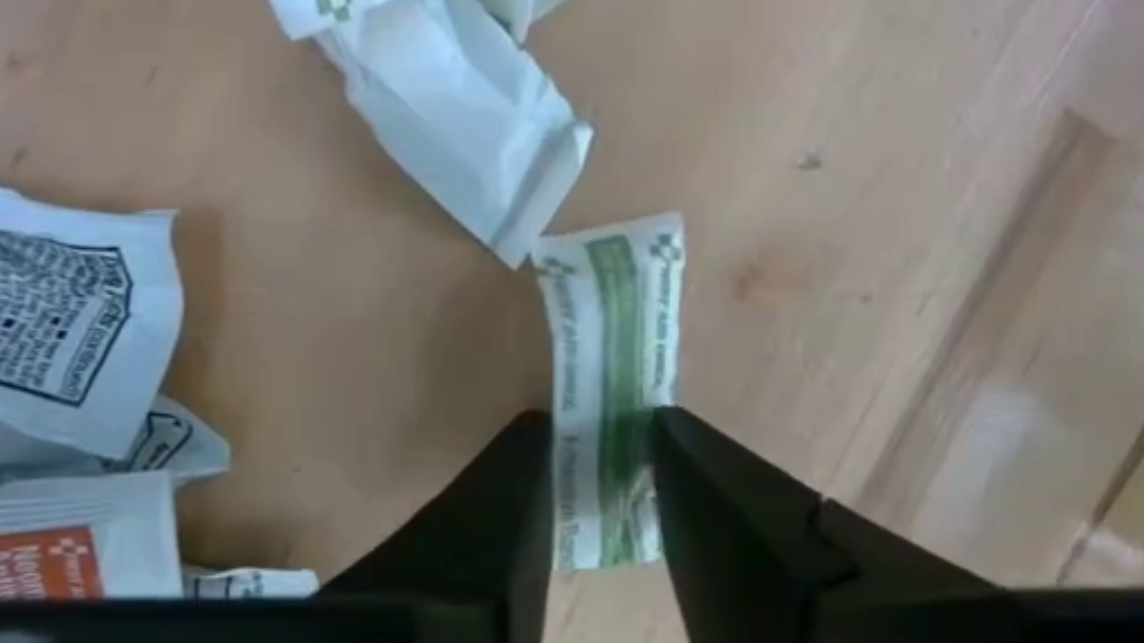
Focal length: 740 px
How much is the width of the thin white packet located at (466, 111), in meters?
The width across the thin white packet located at (466, 111) works out to 0.019 m.
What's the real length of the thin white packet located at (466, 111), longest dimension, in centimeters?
The maximum extent of the thin white packet located at (466, 111) is roughly 3.0 cm.
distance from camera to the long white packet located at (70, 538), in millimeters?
The long white packet located at (70, 538) is at a depth of 79 mm.
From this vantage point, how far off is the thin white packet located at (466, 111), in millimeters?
From where the picture was taken, the thin white packet located at (466, 111) is about 84 mm away.
